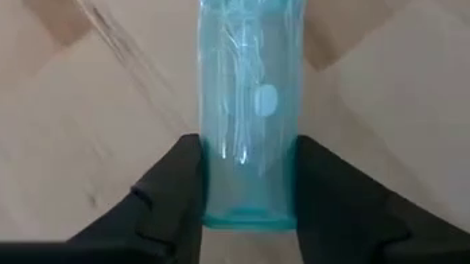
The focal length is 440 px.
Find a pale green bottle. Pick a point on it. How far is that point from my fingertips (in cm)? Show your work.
Where the fingertips would meet: pixel (254, 157), depth ~ 11.0 cm
Pale green bottle: pixel (249, 92), depth ~ 10.1 cm
Forward = object depth - fingertip depth = 10.1 - 11.0 = -0.9 cm
Right of the fingertips ~ -0.2 cm
Down from the fingertips ~ -1.7 cm
Total distance = sqrt(forward**2 + right**2 + down**2) = sqrt((-0.9)**2 + (-0.2)**2 + (-1.7)**2) = 1.9 cm
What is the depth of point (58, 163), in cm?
12.9
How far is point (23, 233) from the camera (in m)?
0.123
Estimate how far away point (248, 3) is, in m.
0.104
